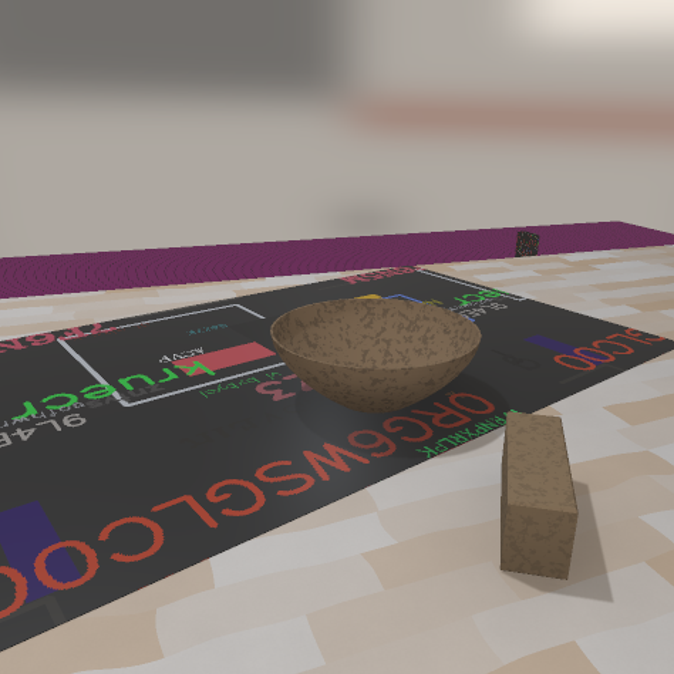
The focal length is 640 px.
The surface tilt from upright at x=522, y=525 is 0°.
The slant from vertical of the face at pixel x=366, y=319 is 32°.
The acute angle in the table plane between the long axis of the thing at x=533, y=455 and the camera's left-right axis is 76°.
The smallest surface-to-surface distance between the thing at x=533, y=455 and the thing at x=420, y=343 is 4 cm.
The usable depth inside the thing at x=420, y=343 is 3 cm.
